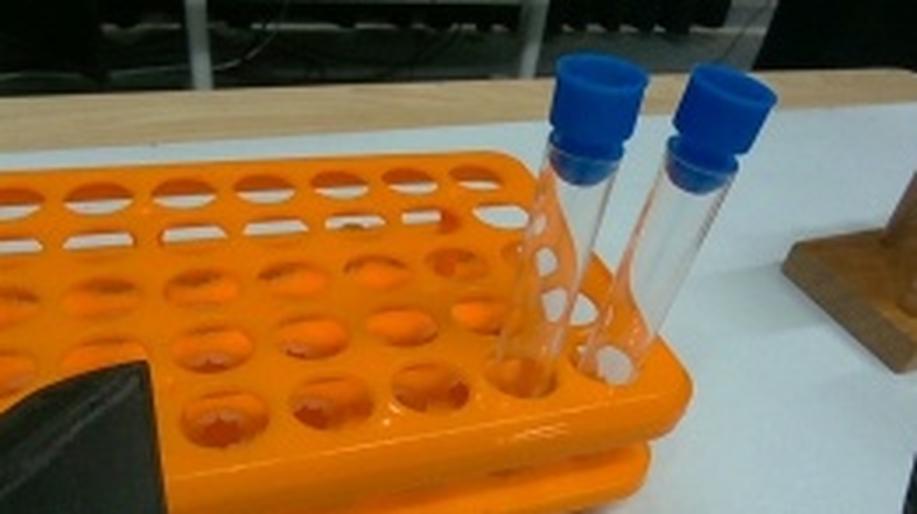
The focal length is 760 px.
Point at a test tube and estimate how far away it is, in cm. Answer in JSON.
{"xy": [726, 103], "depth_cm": 13.4}
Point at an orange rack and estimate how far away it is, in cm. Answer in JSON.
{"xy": [299, 281], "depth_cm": 19.9}
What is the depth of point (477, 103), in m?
0.456
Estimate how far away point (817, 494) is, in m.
0.231
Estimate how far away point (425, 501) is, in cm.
17.8
